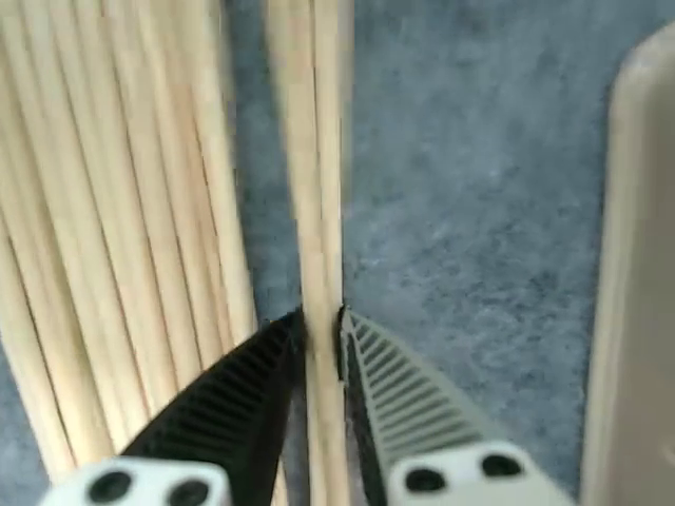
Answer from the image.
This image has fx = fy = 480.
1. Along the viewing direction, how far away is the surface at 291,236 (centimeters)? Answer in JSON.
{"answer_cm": 11.6}
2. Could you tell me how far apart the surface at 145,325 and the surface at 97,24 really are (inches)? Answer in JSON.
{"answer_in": 2.7}
